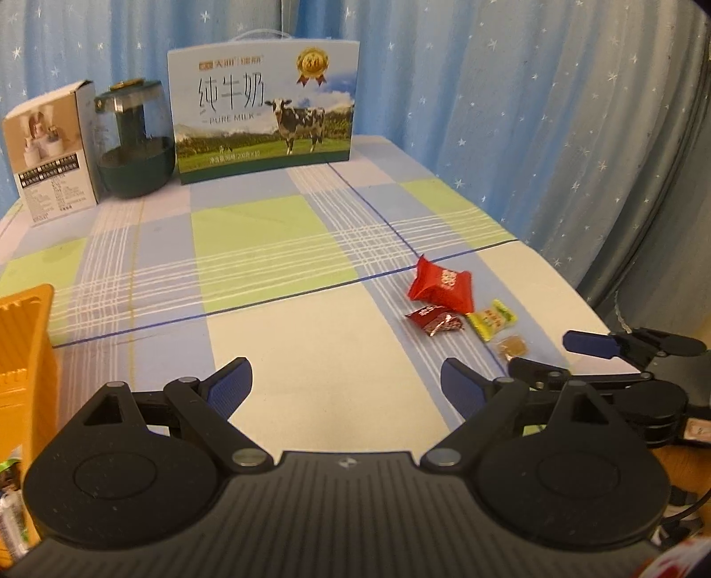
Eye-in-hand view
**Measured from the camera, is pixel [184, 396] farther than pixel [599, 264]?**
nope

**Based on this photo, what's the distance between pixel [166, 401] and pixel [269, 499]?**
2.0 inches

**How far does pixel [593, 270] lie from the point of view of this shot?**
40.7 inches

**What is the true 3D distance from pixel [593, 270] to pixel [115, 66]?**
64.2 inches

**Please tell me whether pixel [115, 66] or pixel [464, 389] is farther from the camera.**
pixel [115, 66]

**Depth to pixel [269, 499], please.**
1.9 inches

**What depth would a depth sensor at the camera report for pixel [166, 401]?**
3.2 inches

